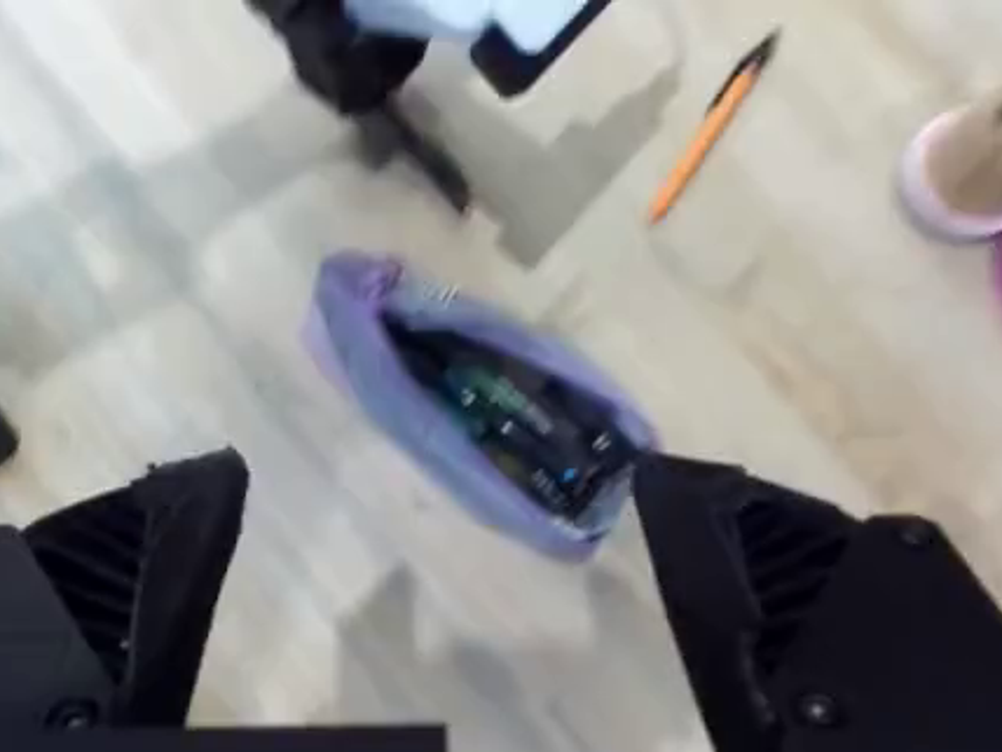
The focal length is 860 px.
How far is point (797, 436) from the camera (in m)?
0.514
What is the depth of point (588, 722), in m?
0.488
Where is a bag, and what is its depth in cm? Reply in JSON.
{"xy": [481, 411], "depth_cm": 48.7}
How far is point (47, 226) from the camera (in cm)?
54.7
